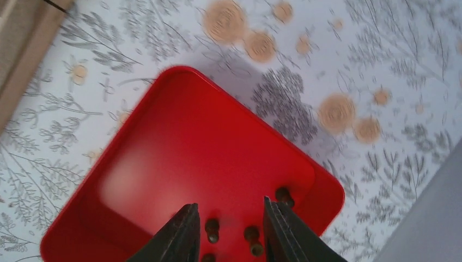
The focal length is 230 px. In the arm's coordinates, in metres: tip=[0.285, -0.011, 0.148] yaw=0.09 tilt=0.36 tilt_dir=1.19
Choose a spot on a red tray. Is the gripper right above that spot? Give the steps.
Red tray: pixel (193, 151)
Where the gripper would land: (215, 151)
Error right in the picture ≈ -0.021 m
Error up in the picture ≈ 0.000 m
Picture right, in the arm's axes = (cos(yaw), sin(yaw)) = (cos(0.09), sin(0.09)) = (0.996, 0.090)
Picture up, in the arm's axes = (-sin(yaw), cos(yaw)) = (-0.090, 0.996)
Move = error right · picture right + error up · picture up = -0.021 · (0.996, 0.090) + 0.000 · (-0.090, 0.996) = (-0.021, -0.002) m
Target = tip + move = (0.285, -0.011) + (-0.021, -0.002) = (0.264, -0.013) m
Length of the move = √((-0.021)² + (-0.002)²) = 0.021 m
Lined up (within 0.02 m)? 0.021 ≥ 0.02, so no
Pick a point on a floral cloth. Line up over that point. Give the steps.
Floral cloth: pixel (342, 67)
Where the gripper would land: (215, 151)
Error right in the picture ≈ 0.132 m
Error up in the picture ≈ 0.080 m
Picture right, in the arm's axes = (cos(yaw), sin(yaw)) = (cos(0.09), sin(0.09)) = (0.996, 0.090)
Picture up, in the arm's axes = (-sin(yaw), cos(yaw)) = (-0.090, 0.996)
Move = error right · picture right + error up · picture up = 0.132 · (0.996, 0.090) + 0.080 · (-0.090, 0.996) = (0.124, 0.092) m
Target = tip + move = (0.285, -0.011) + (0.124, 0.092) = (0.409, 0.081) m
Length of the move = √(0.124² + 0.092²) = 0.154 m
Lined up already (within 0.02 m)? 0.154 ≥ 0.02, so no
